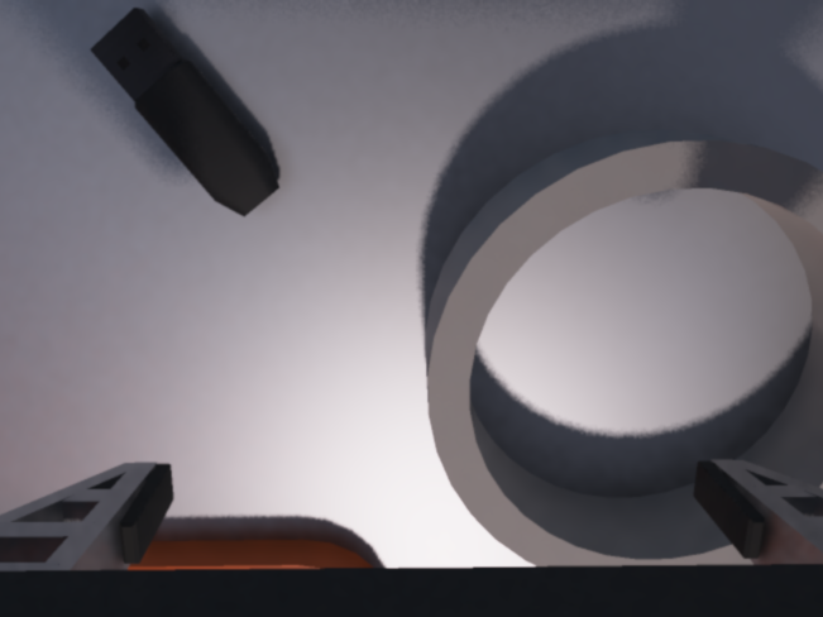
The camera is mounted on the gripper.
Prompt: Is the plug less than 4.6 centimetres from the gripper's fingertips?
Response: no

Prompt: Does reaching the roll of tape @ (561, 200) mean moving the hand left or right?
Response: right

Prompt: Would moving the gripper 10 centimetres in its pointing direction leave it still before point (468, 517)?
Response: no

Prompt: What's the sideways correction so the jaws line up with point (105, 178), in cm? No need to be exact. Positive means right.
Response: -6

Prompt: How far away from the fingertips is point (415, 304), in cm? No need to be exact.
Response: 5

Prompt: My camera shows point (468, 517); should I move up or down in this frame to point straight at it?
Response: down

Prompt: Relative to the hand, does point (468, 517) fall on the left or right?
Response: right

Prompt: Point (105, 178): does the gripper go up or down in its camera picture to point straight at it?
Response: up

